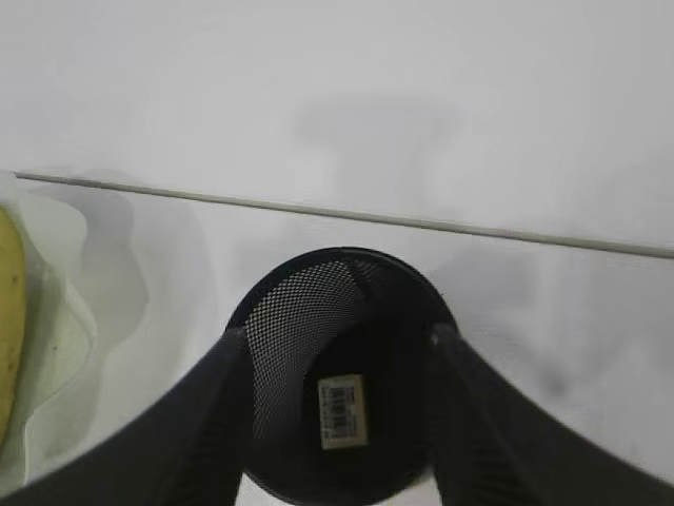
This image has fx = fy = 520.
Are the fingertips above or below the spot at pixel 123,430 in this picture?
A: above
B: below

A

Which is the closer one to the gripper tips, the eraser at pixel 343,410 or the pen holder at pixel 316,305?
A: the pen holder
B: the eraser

A

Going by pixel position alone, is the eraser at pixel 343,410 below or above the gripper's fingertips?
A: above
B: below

B

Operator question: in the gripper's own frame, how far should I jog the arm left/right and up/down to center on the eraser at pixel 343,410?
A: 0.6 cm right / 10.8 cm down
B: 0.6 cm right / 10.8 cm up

A

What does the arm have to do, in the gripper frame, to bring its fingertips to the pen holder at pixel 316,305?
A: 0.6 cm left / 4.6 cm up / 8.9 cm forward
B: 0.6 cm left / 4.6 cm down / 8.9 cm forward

B

